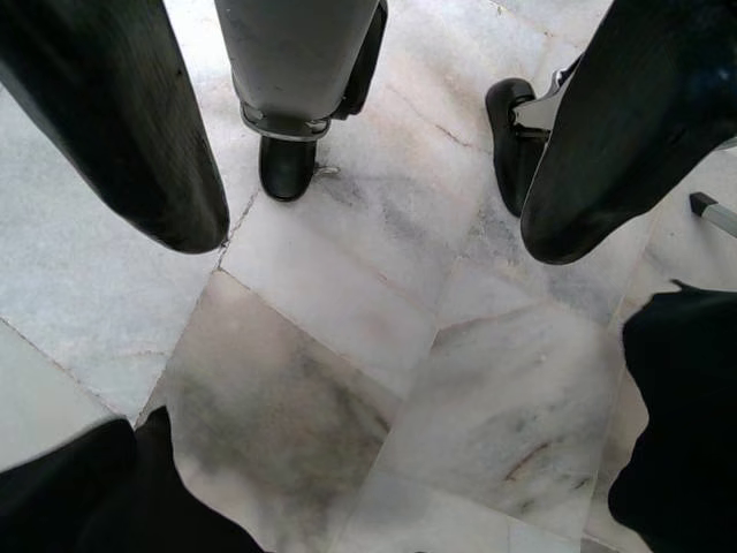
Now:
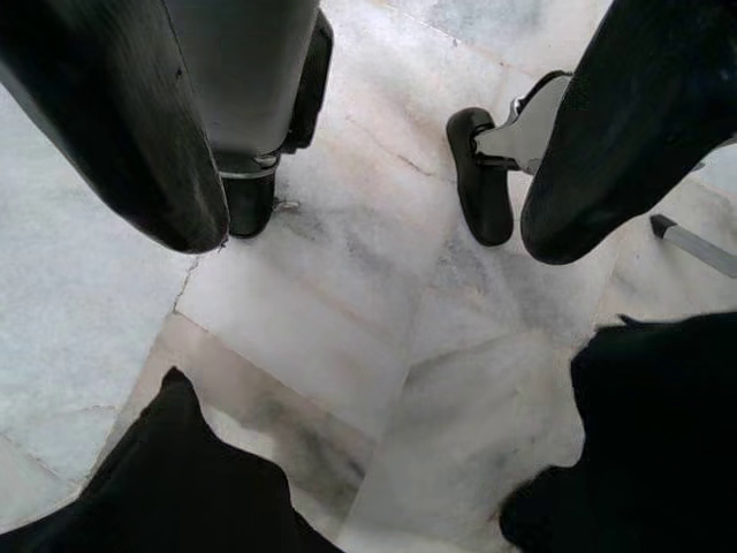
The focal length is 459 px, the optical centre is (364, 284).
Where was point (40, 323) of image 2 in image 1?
[99, 273]
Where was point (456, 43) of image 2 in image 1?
[500, 11]
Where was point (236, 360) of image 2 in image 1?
[274, 316]
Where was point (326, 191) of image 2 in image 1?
[364, 159]
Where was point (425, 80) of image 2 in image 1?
[467, 49]
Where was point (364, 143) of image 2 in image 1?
[403, 112]
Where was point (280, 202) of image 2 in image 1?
[320, 167]
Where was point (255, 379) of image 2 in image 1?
[291, 335]
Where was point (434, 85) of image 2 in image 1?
[476, 55]
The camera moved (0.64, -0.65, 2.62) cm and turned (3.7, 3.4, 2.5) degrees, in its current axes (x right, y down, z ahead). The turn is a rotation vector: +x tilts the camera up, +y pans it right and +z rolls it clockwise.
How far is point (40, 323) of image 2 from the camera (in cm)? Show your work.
Same point in image 1: (99, 273)
Lens distortion: small
Without the rotation = (99, 273) rotated by (-3.7, -3.4, -2.5) degrees = (61, 315)
Parallax in x = 61 - 40 = 21 px
Pixels from centre = 61 - 364 = -303 px
Depth = (focal length × move right - pixels from centre × move ahead) / parallax = (459 × 0.64 - (-303) × 2.62) / 21 = (293.76 - (-793.86)) / 21 = 1087.62 / 21 = 51.8 cm
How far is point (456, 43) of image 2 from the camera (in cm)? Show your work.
Same point in image 1: (500, 11)
Lens distortion: small
Without the rotation = (500, 11) rotated by (-3.7, -3.4, -2.5) degrees = (456, 49)
Parallax in y = 49 - 43 = 6 px, too small to triangulate
Depth ≈ 61.4 cm
